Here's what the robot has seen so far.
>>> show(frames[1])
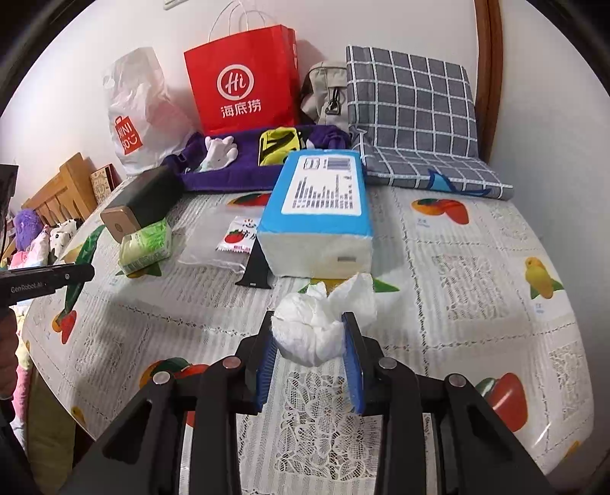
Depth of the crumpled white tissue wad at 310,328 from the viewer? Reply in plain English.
Roughly 0.104 meters.

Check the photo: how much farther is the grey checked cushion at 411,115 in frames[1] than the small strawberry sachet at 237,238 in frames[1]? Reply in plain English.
Estimated 0.097 meters.

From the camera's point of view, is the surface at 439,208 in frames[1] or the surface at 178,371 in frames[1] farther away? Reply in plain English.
The surface at 439,208 in frames[1], I'd say.

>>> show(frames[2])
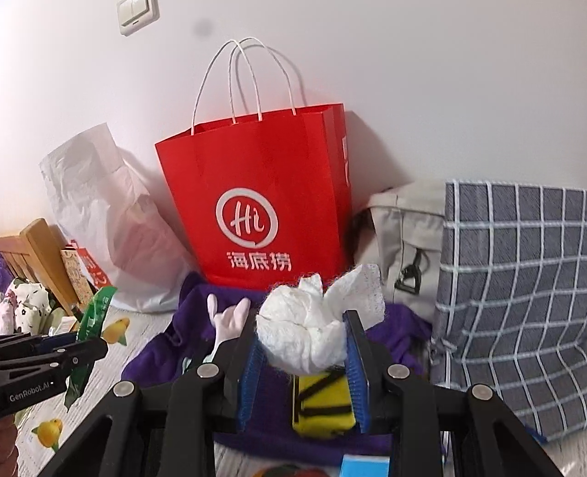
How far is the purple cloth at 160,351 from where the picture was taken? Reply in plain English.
The camera is 0.337 meters from the purple cloth at 160,351.

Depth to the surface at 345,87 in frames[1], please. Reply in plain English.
The camera is 0.369 meters from the surface at 345,87 in frames[1].

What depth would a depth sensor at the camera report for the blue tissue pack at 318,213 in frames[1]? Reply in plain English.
0.181 meters, roughly.

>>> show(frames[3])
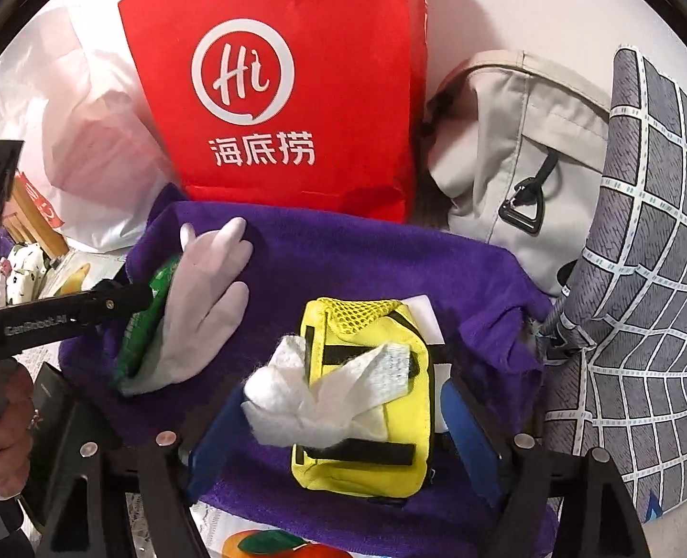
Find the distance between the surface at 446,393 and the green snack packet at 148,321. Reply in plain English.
Roughly 0.207 meters.

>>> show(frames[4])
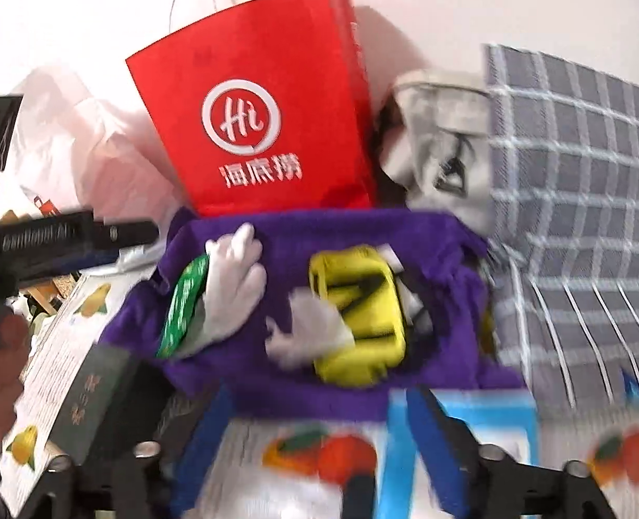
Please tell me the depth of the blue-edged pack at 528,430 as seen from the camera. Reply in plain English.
Approximately 0.129 meters.

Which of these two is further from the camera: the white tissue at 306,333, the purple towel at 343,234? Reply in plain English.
That would be the purple towel.

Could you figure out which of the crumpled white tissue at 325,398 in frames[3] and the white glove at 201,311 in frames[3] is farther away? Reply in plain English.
The white glove is farther.

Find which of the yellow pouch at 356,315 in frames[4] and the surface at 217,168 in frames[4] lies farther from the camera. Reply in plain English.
The surface at 217,168 in frames[4], by depth.

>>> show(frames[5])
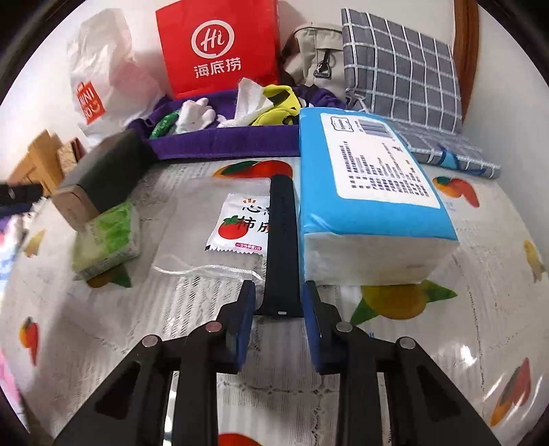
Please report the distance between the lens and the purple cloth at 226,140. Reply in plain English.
That's 0.210 meters.

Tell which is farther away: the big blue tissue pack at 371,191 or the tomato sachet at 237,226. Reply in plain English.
The tomato sachet, it's more distant.

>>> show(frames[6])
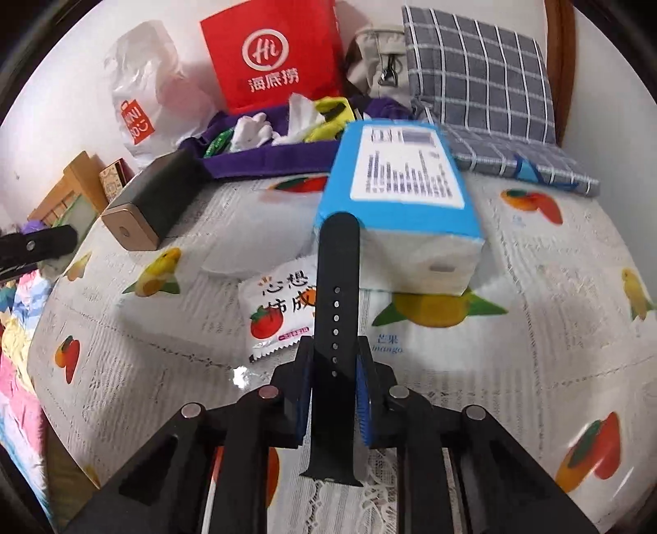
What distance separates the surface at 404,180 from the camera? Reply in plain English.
Roughly 0.137 meters from the viewpoint.

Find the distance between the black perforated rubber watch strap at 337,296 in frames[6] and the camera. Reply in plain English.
Around 0.110 meters.

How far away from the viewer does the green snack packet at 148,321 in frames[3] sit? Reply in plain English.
Around 0.187 meters.

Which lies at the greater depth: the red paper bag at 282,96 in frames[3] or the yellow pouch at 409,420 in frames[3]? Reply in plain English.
The red paper bag, it's more distant.

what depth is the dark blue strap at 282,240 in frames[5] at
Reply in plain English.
Its depth is about 0.145 meters.

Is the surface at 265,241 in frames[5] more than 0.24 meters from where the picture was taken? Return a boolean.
false

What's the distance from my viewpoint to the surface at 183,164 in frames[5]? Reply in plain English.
Roughly 0.232 meters from the viewpoint.

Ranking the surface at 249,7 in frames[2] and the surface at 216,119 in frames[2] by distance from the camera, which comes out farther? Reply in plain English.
The surface at 216,119 in frames[2] lies farther out.

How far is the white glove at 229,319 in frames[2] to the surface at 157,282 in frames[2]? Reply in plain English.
Straight line: 0.142 meters.

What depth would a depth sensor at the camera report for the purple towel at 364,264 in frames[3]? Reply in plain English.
Estimated at 0.232 meters.

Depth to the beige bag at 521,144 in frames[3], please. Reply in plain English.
About 0.158 meters from the camera.

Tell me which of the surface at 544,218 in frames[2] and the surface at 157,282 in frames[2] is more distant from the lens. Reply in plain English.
The surface at 157,282 in frames[2] is the farther one.

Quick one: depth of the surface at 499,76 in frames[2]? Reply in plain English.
The camera is 0.266 meters from the surface at 499,76 in frames[2].

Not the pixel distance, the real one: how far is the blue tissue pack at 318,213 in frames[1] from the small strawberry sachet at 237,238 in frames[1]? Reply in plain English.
That's roughly 0.107 meters.

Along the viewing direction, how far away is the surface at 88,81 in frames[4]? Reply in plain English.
0.377 meters, roughly.

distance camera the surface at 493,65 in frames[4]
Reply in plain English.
Roughly 0.192 meters.

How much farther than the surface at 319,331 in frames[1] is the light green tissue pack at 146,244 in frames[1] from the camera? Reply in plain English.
About 0.132 meters.

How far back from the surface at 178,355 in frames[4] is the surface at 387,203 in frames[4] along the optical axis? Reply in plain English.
Around 0.105 meters deeper.

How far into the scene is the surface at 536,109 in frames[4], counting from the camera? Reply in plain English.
Looks like 0.190 meters.

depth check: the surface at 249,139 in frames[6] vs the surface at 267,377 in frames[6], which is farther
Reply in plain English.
The surface at 249,139 in frames[6].

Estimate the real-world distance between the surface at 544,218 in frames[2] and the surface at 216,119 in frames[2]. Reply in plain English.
I get 0.471 meters.

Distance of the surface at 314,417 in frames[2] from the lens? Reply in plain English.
It's 0.240 meters away.

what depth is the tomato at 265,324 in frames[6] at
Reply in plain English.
I'd estimate 0.145 meters.

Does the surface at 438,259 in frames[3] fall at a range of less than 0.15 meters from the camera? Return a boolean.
false

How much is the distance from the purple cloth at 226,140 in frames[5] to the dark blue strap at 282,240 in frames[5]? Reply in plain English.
Approximately 0.138 meters.

